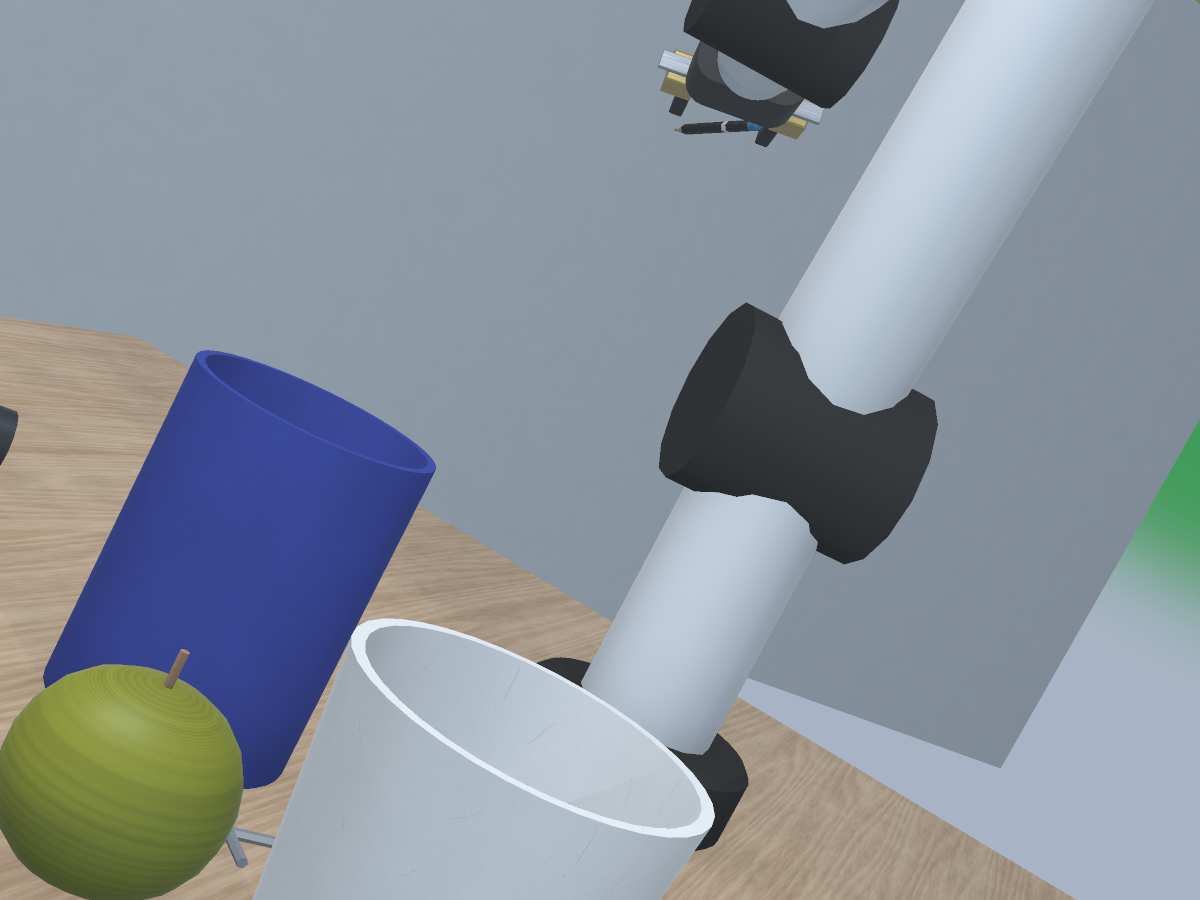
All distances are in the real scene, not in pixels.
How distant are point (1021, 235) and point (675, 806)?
492.9 cm

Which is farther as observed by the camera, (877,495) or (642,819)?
(877,495)

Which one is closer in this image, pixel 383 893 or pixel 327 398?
pixel 383 893

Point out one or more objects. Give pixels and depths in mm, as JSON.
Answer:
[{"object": "mug", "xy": [249, 549], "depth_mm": 486}]

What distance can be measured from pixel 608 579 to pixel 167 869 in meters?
4.448

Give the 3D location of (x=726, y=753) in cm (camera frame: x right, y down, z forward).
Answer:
(5.4, 12.9, 69.1)

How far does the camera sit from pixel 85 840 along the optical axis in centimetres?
38.4

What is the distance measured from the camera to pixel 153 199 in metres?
3.914

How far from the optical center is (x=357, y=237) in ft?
13.638

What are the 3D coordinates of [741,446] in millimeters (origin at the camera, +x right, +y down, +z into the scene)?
(54, -1, 627)

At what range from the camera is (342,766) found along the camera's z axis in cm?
30.4

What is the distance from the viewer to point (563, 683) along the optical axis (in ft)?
1.197

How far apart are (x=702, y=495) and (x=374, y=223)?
11.853 feet

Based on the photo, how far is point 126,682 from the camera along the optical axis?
40.4cm

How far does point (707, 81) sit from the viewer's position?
0.960m

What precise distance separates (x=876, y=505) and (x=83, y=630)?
0.302 m

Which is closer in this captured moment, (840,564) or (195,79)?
(195,79)

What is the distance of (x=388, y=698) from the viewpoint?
298 millimetres
